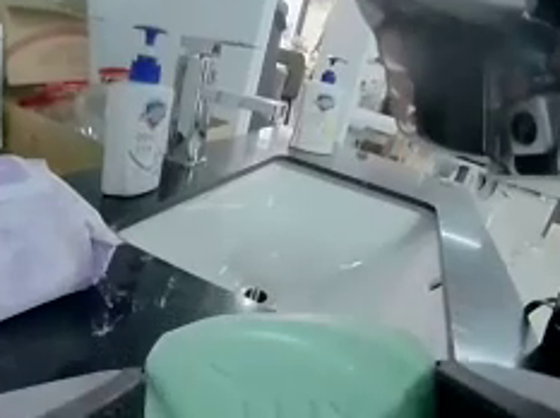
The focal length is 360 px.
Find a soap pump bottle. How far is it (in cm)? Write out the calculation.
Position in the image: (140, 102)
Edges: (108, 110), (168, 113)
Apparent span = sqrt((168 - 108)**2 + (113 - 110)**2) = 60 px
Real span ~ 5.9 cm
Depth = focal length * real span / apparent span = 360 * 5.9 / 60 = 35.4 cm
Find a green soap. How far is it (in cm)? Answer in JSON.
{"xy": [267, 416], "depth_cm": 7.5}
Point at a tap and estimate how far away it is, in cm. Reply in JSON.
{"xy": [198, 97], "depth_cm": 45.6}
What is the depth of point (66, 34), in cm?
93.7
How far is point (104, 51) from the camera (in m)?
1.277
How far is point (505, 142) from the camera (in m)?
0.184
